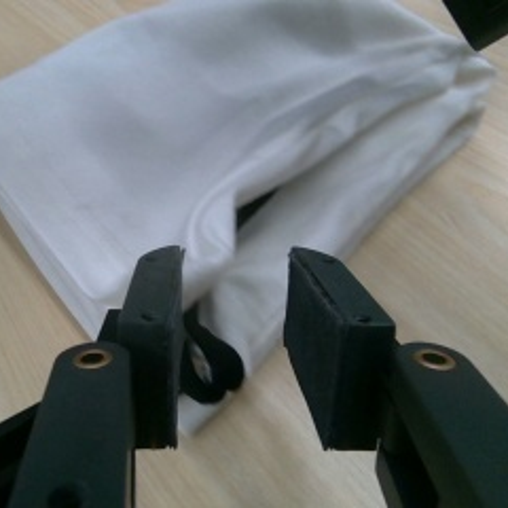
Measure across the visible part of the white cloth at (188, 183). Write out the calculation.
Physical span ≈ 19.1 cm
Edges: (42, 273), (438, 32)
Span in the image = √((438 − 42)² + (273 − 32)²) = 464 px
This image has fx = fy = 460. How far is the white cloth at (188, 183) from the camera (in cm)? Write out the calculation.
Depth = focal length × physical span / span in the image = 460 × 19.1 / 464 = 18.9 cm
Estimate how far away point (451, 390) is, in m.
0.062
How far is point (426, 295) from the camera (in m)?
0.154
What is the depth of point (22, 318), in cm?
16.7
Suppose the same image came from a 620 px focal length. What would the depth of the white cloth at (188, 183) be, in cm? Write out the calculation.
Depth = focal length × physical span / span in the image = 620 × 19.1 / 464 = 25.5 cm
